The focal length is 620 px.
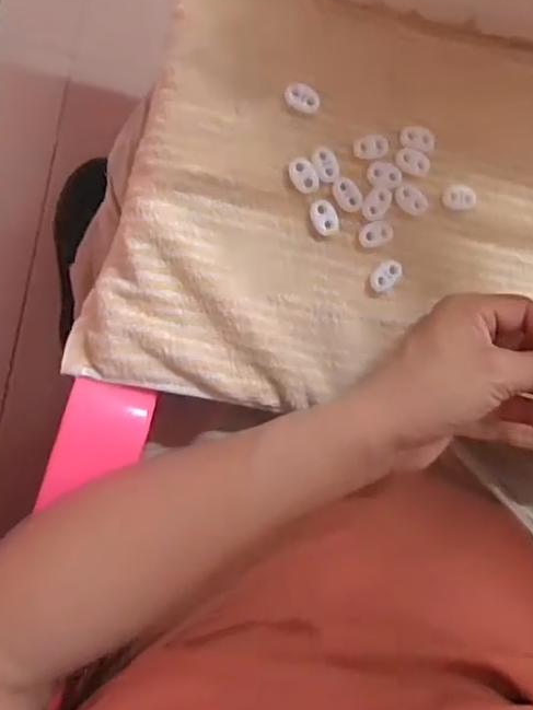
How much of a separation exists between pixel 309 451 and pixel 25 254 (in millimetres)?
623

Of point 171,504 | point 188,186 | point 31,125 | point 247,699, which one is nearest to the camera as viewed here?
point 247,699

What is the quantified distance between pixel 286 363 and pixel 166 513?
10.8 cm

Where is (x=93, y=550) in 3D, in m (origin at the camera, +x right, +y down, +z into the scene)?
(-0.082, 0.093, 0.312)

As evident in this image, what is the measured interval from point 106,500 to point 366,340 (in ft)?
0.566

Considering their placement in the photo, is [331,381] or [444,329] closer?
[444,329]

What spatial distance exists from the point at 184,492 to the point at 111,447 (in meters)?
0.060

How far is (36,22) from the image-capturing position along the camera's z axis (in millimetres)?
793

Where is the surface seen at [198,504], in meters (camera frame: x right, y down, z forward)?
(-0.034, 0.075, 0.327)

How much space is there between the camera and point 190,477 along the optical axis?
327 mm

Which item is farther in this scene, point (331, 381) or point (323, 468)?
point (331, 381)

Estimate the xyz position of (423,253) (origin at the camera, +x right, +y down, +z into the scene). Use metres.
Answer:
(0.099, -0.064, 0.384)

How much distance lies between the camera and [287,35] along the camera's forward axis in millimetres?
357

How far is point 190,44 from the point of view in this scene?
35.3cm

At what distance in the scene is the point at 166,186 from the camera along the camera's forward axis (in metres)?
0.359

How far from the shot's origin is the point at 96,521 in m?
0.315

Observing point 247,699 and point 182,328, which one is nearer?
point 247,699

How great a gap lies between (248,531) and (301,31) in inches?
11.29

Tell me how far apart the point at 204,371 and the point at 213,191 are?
0.106m

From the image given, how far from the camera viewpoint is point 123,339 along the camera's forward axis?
1.164ft

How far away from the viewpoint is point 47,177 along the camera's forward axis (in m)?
0.816

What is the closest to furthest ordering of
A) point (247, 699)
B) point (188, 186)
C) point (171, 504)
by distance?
point (247, 699)
point (171, 504)
point (188, 186)

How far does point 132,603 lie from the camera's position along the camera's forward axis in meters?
0.311
